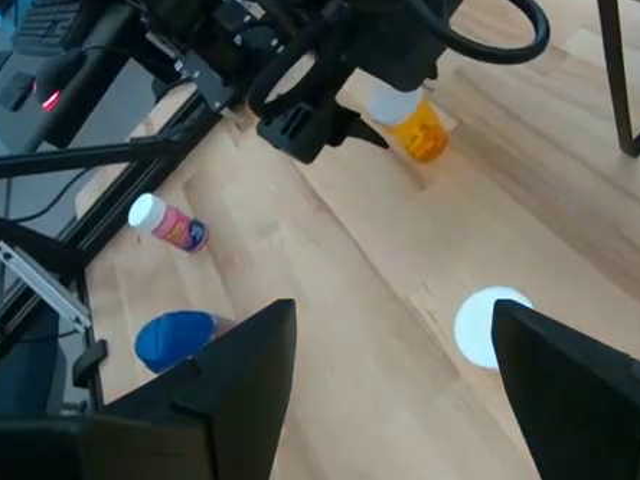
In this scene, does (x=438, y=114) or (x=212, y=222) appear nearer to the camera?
(x=438, y=114)

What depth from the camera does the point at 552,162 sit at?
13.03 inches

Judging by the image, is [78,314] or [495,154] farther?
[78,314]

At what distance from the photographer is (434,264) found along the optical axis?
14.02 inches

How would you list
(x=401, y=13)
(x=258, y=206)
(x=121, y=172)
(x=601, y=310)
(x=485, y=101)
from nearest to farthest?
1. (x=401, y=13)
2. (x=601, y=310)
3. (x=485, y=101)
4. (x=258, y=206)
5. (x=121, y=172)

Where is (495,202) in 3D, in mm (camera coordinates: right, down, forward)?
(134, -28, 346)

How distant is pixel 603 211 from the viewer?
29.6cm

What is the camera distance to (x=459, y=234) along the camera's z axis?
0.354m

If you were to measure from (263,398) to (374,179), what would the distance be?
0.364 metres

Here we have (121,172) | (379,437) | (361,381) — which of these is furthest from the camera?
(121,172)

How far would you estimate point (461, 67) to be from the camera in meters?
0.421

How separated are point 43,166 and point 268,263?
0.322m

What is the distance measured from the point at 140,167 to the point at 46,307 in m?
0.247

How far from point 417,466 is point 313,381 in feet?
0.357

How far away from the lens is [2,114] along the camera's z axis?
106.9 centimetres

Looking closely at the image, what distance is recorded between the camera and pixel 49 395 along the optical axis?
4.480 ft

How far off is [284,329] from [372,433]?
0.272 meters

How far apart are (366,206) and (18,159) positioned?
42.5 cm

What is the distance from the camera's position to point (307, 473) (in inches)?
13.72

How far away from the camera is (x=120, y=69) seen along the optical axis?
916mm

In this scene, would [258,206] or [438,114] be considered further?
[258,206]

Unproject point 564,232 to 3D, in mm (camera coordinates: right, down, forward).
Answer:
(167, -5, 305)

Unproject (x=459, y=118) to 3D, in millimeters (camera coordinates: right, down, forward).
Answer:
(122, -106, 399)
